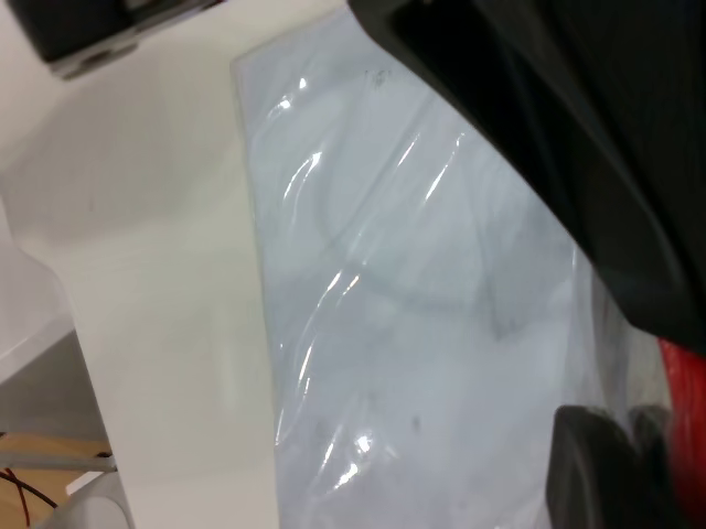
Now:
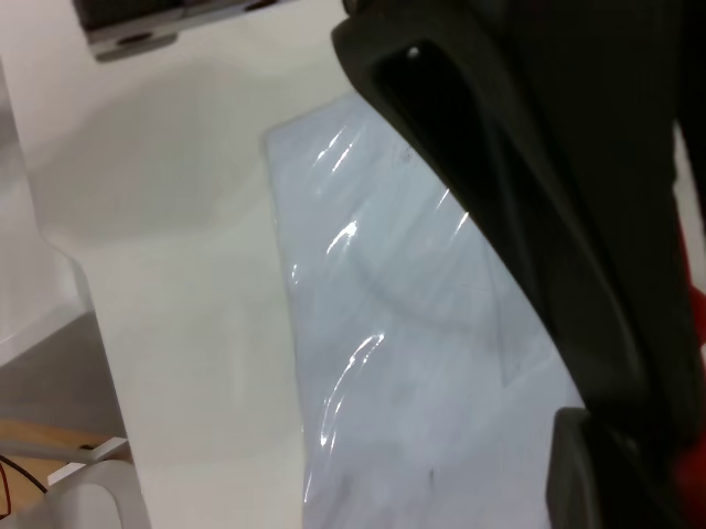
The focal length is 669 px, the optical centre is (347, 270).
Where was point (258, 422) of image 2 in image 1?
[247, 429]
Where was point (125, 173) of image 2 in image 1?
[90, 168]
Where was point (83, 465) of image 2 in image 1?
[100, 473]
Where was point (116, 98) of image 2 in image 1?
[76, 89]
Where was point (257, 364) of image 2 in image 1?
[242, 365]
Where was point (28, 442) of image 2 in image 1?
[42, 454]
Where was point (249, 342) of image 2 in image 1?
[232, 341]
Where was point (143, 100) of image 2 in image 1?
[105, 88]
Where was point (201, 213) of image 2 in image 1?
[172, 204]
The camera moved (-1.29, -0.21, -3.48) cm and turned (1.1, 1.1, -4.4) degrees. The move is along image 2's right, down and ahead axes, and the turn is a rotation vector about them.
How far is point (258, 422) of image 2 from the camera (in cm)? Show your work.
Same point in image 1: (247, 429)
Lens distortion: small
Without the rotation = (247, 429) rotated by (-1.1, -1.1, 4.4) degrees = (221, 434)
Shift in x = 221 − 258 = -37 px
Pixels from centre = 221 − 347 = -126 px
Depth = (focal length × move right − pixels from centre × move ahead) / shift = (669 × (-1.29) − (-126) × (-3.48)) / (-37) = (-863.01 − 438.48) / (-37) = -1301.49 / (-37) = 35.2 cm
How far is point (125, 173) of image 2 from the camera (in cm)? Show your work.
Same point in image 1: (90, 168)
Lens distortion: small
Without the rotation = (90, 168) rotated by (-1.1, -1.1, 4.4) degrees = (84, 160)
Shift in x = 84 − 125 = -41 px
Pixels from centre = 84 − 347 = -263 px
Depth = (focal length × move right − pixels from centre × move ahead) / shift = (669 × (-1.29) − (-263) × (-3.48)) / (-41) = (-863.01 − 915.24) / (-41) = -1778.25 / (-41) = 43.4 cm
